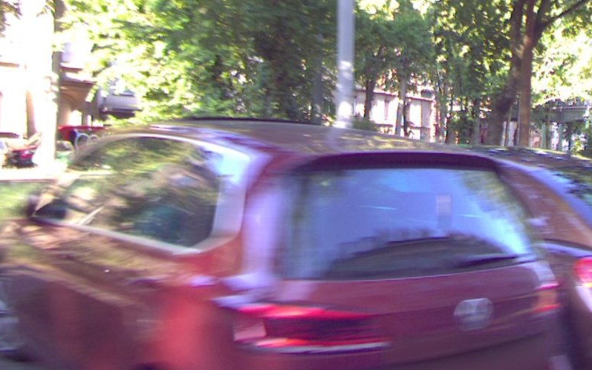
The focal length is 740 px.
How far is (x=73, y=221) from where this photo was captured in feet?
13.1

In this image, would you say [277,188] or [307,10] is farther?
[307,10]

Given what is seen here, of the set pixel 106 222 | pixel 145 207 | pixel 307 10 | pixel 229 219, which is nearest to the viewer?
pixel 229 219

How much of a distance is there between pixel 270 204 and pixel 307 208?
15 centimetres

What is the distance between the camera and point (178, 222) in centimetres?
300

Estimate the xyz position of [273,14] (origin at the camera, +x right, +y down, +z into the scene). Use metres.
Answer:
(-0.38, -2.98, 13.40)

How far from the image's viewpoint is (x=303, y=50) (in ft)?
54.5

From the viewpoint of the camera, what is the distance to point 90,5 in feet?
62.4

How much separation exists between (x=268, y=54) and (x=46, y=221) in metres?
10.8

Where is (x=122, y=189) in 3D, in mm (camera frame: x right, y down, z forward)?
(-795, 17, 3518)

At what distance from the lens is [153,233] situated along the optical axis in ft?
10.5

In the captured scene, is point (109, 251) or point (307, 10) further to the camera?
point (307, 10)

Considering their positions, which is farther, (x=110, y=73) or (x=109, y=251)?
(x=110, y=73)

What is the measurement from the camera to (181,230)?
2.97 metres

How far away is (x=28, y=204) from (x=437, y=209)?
8.43 ft

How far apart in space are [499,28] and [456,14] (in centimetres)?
136

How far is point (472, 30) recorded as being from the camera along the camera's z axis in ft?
68.3

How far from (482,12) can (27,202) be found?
14.5m

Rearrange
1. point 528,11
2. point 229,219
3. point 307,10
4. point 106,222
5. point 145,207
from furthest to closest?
point 528,11 > point 307,10 > point 106,222 > point 145,207 > point 229,219

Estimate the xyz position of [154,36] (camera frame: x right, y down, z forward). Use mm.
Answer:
(-2625, -2690, 14098)

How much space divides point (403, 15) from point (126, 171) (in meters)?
19.7

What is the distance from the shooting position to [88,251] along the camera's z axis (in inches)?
139

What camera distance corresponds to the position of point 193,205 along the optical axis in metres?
2.99
